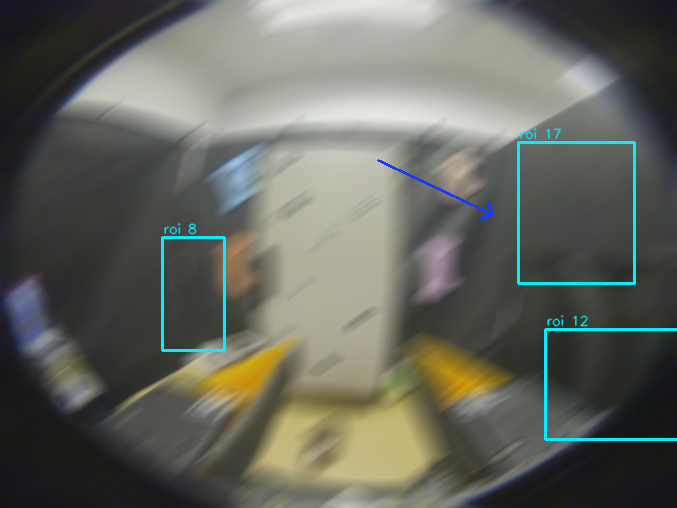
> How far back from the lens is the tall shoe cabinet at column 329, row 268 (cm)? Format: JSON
{"answer_cm": 54.6}
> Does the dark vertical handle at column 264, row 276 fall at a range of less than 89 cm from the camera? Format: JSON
{"answer": true}
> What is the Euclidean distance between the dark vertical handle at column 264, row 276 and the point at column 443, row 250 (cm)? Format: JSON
{"answer_cm": 93.0}
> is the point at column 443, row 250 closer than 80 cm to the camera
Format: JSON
{"answer": false}
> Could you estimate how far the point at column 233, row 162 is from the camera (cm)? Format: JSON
{"answer_cm": 115.4}
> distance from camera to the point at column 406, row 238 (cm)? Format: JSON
{"answer_cm": 114.0}
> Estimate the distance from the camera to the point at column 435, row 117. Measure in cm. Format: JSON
{"answer_cm": 111.7}
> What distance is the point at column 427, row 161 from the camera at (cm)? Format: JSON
{"answer_cm": 112.0}
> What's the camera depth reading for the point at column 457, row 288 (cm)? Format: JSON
{"answer_cm": 109.9}
